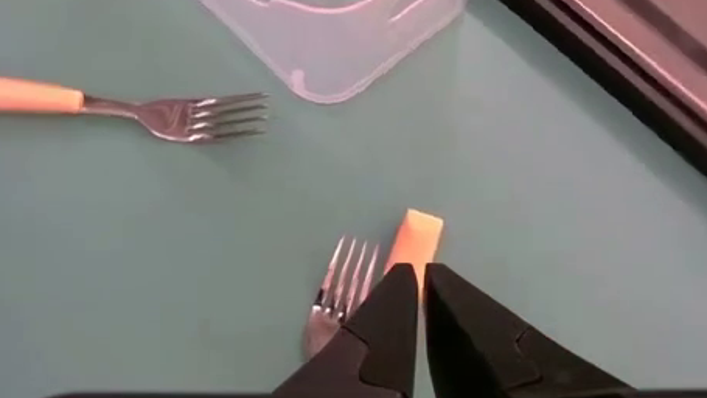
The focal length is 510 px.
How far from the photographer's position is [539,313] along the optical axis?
0.752ft

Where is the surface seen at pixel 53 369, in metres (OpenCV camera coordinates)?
(-0.123, 0.070, 0.213)

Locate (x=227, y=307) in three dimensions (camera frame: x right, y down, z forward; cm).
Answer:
(-5.5, 4.7, 22.5)

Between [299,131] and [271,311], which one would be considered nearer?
[271,311]

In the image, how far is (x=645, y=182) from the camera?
0.256m

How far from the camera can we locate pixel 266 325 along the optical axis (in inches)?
8.79

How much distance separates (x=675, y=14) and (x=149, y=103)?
1.606m

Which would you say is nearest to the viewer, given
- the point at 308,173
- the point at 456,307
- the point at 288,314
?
the point at 456,307

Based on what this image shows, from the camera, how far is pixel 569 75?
0.908ft

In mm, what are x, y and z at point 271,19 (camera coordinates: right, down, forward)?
(-34, -75, 215)

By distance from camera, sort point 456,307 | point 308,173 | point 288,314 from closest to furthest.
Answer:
point 456,307 < point 288,314 < point 308,173

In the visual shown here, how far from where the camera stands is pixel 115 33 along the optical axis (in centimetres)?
27.2

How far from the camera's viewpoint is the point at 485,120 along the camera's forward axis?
0.870ft

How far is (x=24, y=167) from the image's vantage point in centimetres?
24.3

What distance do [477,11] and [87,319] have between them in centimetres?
25.5

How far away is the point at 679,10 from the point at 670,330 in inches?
60.64

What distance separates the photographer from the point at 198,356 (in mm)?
217

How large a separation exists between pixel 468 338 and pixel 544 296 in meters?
0.175

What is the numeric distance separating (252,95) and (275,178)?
4.6 centimetres

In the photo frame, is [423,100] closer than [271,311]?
No

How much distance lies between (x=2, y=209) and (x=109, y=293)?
0.065m

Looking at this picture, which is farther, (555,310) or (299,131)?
(299,131)

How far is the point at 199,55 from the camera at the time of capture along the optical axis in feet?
0.886
